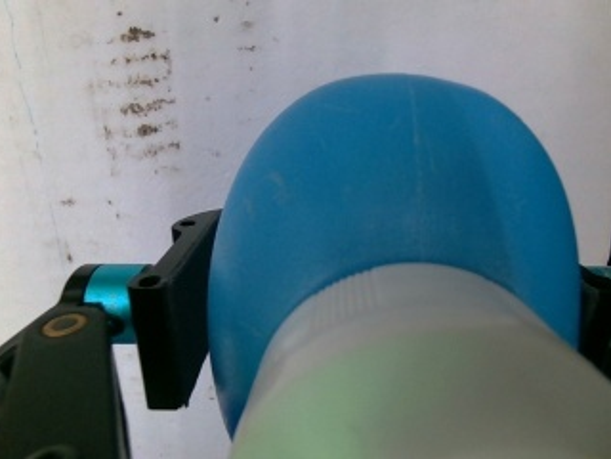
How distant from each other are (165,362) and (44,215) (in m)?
0.180

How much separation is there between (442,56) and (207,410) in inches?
9.31

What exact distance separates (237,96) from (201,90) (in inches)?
0.72

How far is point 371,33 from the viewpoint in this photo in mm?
195

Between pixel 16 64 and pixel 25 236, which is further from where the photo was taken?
pixel 25 236

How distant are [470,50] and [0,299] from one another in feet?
0.946

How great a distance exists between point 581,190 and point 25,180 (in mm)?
291

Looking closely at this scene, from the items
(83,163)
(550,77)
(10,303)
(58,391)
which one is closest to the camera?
(58,391)

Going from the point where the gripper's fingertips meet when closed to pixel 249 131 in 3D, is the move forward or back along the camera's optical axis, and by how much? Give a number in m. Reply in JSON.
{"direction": "forward", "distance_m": 0.097}

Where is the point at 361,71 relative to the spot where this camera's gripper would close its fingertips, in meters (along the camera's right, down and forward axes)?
(0.015, -0.084, 0.087)

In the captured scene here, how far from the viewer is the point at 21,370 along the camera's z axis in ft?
0.232

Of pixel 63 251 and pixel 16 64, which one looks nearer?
pixel 16 64

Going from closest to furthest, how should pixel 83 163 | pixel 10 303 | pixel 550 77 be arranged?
pixel 550 77 < pixel 83 163 < pixel 10 303

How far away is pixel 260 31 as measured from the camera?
0.652 ft

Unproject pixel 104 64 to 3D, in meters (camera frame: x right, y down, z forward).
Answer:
(-0.100, -0.082, 0.207)

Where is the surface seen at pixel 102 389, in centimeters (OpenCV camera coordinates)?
(-3.2, 2.5, 6.6)

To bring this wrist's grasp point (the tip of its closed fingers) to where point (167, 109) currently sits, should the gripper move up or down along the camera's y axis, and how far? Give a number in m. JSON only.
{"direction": "up", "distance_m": 0.068}

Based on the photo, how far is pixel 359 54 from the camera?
198mm

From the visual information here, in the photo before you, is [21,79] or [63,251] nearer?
[21,79]

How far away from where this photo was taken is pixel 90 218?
0.228 meters

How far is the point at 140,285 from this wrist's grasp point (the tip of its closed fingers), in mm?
54

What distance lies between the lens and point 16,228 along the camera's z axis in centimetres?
23.2

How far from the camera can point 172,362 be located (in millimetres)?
92

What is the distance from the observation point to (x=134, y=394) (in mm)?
254

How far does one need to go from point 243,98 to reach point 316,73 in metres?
0.038

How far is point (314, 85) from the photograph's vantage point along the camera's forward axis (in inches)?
7.99

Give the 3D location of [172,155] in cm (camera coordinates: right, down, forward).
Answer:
(-6.8, -3.8, 21.6)
